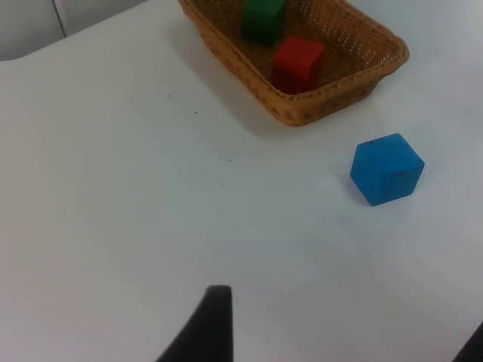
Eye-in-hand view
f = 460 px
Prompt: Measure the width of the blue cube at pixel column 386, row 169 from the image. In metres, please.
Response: 0.076 meters.

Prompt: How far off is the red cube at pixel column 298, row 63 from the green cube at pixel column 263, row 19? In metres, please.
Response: 0.118 meters.

